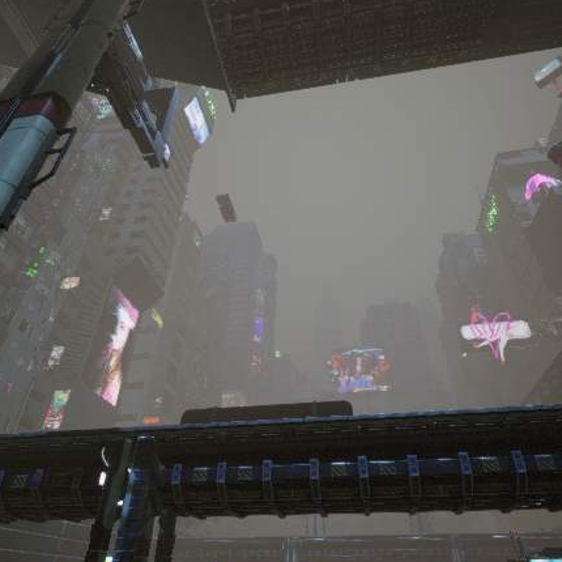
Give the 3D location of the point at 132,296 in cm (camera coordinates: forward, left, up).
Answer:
(6059, 2129, -221)

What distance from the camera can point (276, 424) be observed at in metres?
12.0

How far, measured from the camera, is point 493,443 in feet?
36.1

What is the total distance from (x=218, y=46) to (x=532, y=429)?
19.1 m

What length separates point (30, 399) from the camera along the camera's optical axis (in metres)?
44.4

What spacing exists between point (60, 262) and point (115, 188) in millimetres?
21011

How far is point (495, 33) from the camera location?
19408mm

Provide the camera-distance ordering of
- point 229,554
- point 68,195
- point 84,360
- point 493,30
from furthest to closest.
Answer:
1. point 68,195
2. point 84,360
3. point 229,554
4. point 493,30

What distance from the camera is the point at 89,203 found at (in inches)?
2184

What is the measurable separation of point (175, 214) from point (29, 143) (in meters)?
63.7

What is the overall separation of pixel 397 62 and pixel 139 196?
53.6 metres

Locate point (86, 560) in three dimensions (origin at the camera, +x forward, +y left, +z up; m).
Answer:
(11.21, 5.20, -7.49)

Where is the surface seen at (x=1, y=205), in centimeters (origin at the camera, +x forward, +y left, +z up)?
(930, 609, 163)

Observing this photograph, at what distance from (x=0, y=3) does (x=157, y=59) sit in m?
10.0

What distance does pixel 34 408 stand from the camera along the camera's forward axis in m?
44.8

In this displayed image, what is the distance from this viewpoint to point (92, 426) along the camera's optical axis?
161ft

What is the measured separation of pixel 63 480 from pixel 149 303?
52.7 metres

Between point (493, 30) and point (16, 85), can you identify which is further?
point (493, 30)

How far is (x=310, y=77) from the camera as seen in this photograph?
67.6 feet

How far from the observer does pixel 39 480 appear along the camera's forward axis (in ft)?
41.8

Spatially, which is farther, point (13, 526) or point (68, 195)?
point (68, 195)

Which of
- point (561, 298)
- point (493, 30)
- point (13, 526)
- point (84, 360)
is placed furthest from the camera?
point (561, 298)

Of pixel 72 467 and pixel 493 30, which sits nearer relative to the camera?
pixel 72 467
